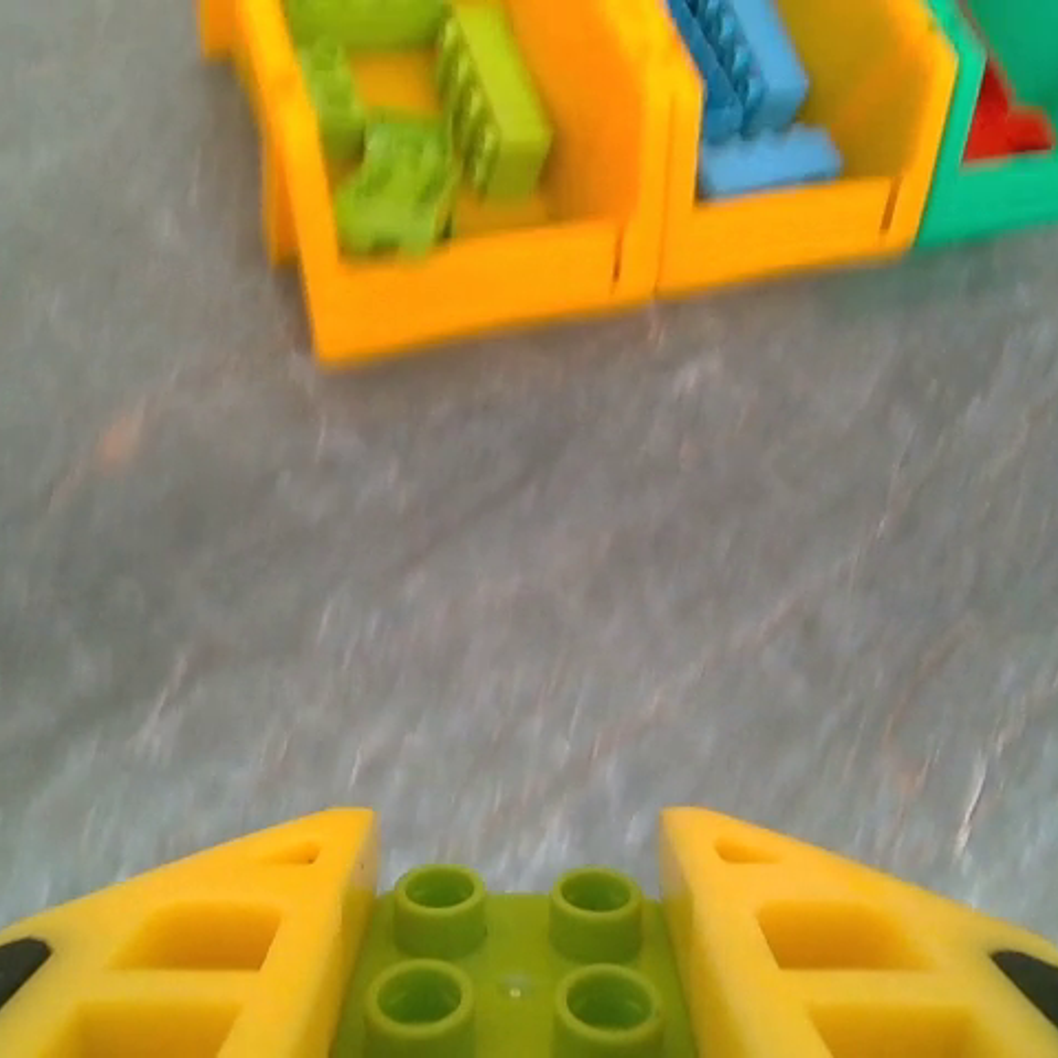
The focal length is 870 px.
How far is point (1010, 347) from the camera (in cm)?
38.2
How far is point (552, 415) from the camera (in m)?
0.310
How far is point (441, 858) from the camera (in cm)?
25.2
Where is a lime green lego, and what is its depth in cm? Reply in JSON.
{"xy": [501, 126], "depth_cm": 30.2}
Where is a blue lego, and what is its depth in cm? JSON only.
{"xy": [801, 155], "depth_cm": 33.5}
